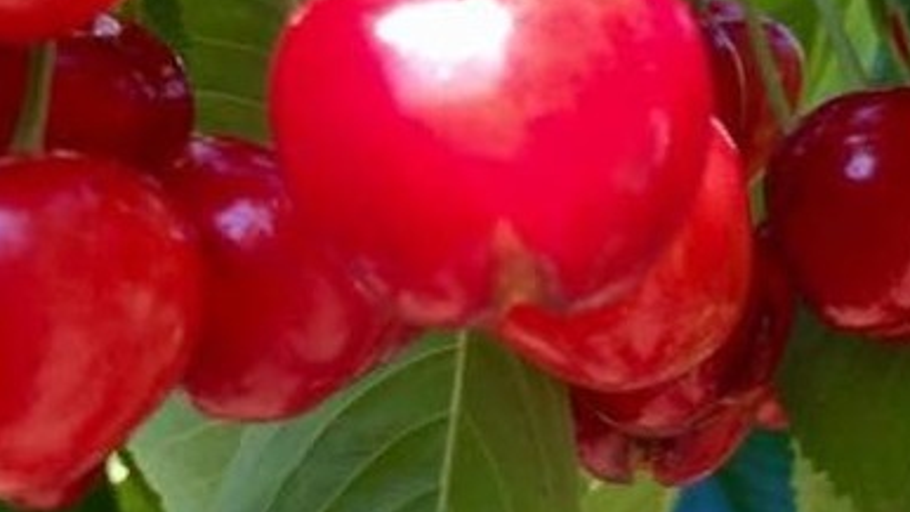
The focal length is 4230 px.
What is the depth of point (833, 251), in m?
0.308
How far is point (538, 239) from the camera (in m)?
0.233
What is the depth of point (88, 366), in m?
0.251
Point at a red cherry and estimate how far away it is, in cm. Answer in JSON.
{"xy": [496, 126], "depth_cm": 23.3}
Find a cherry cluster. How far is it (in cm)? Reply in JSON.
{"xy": [357, 194], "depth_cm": 23.6}
